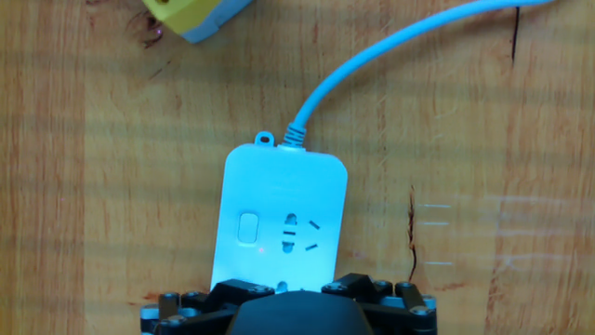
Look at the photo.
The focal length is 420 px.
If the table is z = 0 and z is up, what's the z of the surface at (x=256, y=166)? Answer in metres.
Its height is 0.028m.
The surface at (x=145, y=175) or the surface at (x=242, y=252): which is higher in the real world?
The surface at (x=242, y=252) is higher.
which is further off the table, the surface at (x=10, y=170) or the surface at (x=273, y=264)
It's the surface at (x=273, y=264).
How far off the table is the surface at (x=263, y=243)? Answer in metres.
It's 0.028m up.
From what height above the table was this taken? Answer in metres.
It's 0.277m up.
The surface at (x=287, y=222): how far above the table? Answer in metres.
It's 0.028m up.
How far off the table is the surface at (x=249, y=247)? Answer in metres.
It's 0.028m up.
